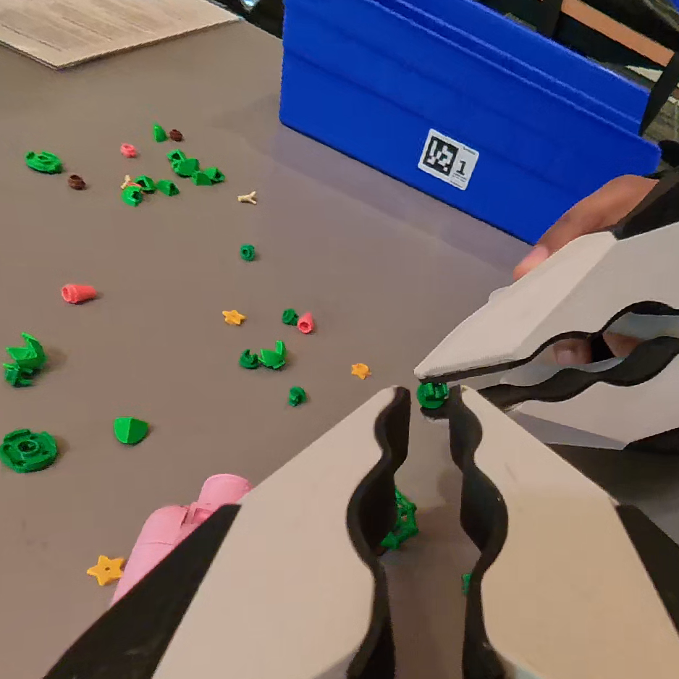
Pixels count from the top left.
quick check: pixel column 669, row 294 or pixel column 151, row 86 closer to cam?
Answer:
pixel column 669, row 294
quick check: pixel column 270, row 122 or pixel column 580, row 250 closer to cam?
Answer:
pixel column 580, row 250
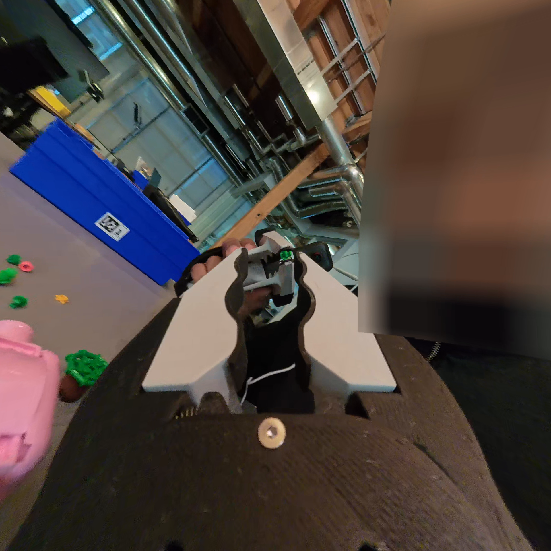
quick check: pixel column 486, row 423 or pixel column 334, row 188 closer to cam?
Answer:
pixel column 486, row 423
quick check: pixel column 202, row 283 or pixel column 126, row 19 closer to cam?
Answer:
pixel column 202, row 283
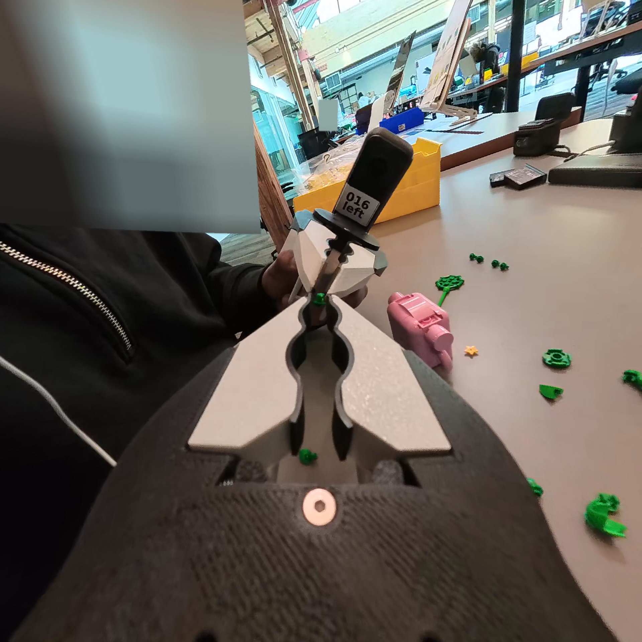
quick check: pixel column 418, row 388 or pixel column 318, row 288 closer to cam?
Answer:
pixel column 418, row 388
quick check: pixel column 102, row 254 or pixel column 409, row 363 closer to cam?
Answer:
pixel column 409, row 363
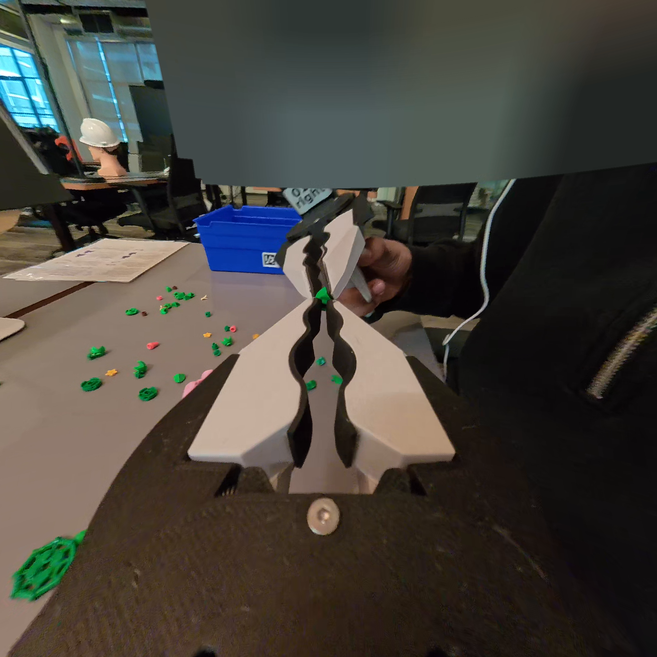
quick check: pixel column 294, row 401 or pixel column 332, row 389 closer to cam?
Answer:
pixel column 294, row 401
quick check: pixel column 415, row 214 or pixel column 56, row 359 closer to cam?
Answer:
pixel column 56, row 359
